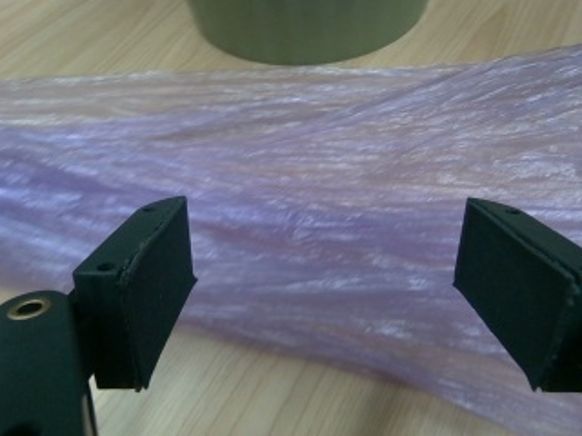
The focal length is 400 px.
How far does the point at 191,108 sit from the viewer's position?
0.738 ft

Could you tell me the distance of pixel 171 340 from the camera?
152mm

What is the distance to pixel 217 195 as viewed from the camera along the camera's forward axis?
18.9cm

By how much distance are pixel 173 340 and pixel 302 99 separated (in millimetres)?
143

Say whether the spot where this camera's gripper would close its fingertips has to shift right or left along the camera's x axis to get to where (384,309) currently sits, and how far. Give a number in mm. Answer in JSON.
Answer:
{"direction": "right", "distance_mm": 26}

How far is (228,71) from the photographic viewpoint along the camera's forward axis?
24.1 centimetres

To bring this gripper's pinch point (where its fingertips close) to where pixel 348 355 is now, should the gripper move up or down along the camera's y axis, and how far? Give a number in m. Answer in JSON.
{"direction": "down", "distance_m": 0.042}

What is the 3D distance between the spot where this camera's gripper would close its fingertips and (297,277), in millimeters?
52

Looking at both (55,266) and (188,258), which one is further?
(55,266)

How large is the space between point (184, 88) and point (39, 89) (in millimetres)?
96

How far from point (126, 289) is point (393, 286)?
110 mm

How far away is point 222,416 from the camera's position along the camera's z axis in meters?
0.135

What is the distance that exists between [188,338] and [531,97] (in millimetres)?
207

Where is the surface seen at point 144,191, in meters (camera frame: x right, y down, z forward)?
(-0.072, -0.013, 0.195)

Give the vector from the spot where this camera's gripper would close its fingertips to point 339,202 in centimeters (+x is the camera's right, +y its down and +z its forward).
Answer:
(1.2, -1.5, 6.7)

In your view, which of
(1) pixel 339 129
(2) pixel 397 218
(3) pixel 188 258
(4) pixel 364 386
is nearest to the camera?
(3) pixel 188 258

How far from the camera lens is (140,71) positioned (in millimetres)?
249

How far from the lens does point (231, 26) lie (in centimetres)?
23.2

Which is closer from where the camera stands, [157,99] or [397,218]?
[397,218]

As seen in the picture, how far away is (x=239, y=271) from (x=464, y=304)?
0.294 feet

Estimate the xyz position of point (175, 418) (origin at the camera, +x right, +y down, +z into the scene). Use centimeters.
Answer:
(-4.0, 7.0, 13.6)

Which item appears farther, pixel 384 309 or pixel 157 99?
pixel 157 99

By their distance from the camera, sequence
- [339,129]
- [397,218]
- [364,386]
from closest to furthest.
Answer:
[364,386]
[397,218]
[339,129]

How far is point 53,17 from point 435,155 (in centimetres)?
29.7

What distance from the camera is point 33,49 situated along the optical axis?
0.275 meters

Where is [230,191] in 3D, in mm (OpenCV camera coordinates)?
(-29, -13, 190)

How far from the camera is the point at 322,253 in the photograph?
0.547 ft
